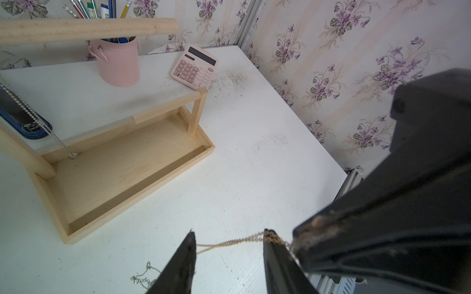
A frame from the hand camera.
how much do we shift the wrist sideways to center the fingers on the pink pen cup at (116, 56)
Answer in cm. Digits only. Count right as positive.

-25.8

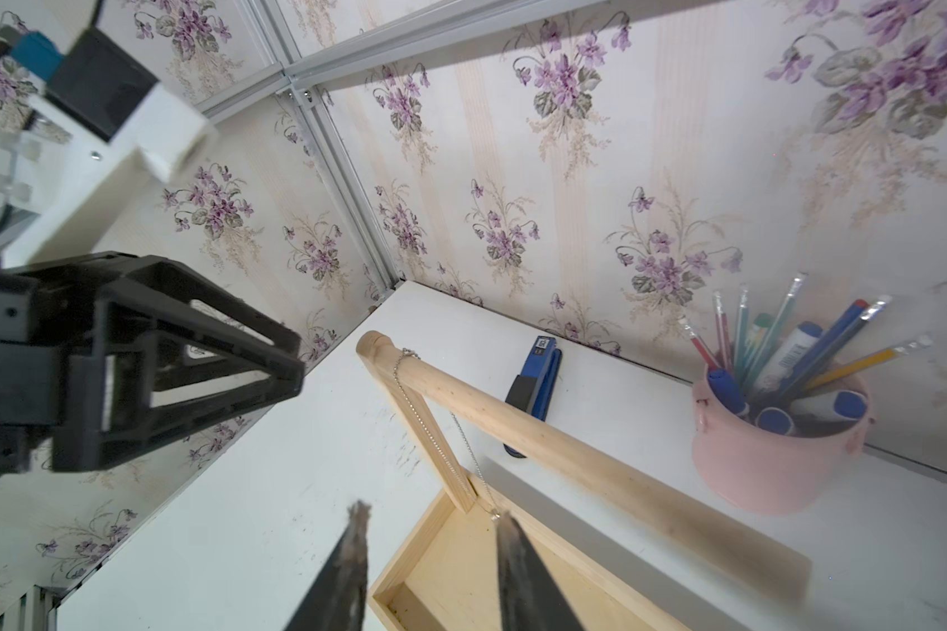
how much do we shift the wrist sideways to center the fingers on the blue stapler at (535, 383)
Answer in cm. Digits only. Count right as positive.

12.6

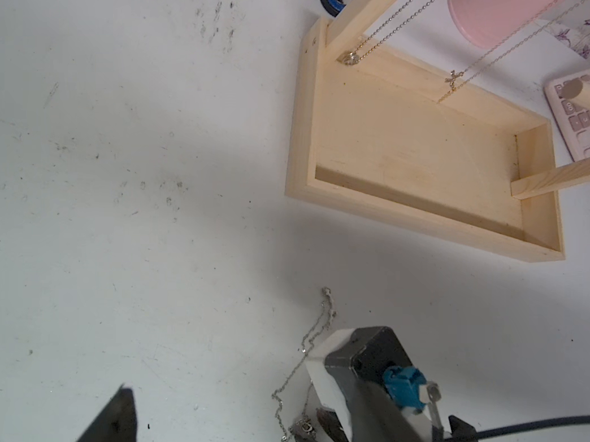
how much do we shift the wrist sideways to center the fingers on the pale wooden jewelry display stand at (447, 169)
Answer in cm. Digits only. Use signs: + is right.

20.7

